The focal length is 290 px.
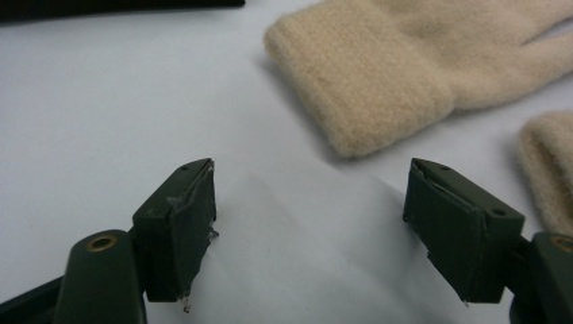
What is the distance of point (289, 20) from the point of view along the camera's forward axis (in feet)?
0.430

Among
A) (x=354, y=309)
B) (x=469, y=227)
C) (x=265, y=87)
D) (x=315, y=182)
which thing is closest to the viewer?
(x=469, y=227)

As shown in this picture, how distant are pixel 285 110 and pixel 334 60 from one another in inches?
1.21

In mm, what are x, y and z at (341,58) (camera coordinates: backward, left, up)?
(-121, -23, 43)

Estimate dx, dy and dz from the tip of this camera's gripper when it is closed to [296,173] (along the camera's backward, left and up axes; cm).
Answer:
(-0.8, 0.5, 0.2)

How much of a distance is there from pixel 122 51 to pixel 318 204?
0.130m

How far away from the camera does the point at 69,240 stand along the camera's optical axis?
0.350 feet

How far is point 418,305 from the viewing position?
0.096 meters

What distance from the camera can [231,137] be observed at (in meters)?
0.129

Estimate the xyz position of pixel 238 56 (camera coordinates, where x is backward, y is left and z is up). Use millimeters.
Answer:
(-153, 25, 55)

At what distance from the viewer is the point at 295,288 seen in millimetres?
99

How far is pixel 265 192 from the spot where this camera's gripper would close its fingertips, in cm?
1.8

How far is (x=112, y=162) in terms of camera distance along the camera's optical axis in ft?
0.402

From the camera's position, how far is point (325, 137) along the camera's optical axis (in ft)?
0.420

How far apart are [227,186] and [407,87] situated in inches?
3.18

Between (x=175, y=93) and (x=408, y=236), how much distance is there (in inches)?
4.72

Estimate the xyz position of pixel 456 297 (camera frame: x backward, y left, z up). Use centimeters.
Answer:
(-9.7, -5.7, -4.5)

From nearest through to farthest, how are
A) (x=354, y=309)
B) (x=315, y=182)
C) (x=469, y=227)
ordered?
(x=469, y=227), (x=354, y=309), (x=315, y=182)

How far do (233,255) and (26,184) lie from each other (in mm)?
90

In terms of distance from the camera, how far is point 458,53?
0.130 metres

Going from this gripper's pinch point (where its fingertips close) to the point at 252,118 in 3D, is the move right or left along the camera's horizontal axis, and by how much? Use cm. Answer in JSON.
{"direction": "left", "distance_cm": 2.4}

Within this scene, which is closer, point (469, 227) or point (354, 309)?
point (469, 227)

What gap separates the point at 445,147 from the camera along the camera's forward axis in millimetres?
126

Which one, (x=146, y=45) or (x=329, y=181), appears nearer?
(x=329, y=181)

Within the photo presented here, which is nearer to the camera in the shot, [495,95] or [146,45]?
[495,95]

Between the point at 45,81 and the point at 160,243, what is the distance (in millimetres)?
136

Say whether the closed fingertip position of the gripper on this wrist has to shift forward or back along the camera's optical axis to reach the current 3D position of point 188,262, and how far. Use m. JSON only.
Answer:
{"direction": "back", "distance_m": 0.042}
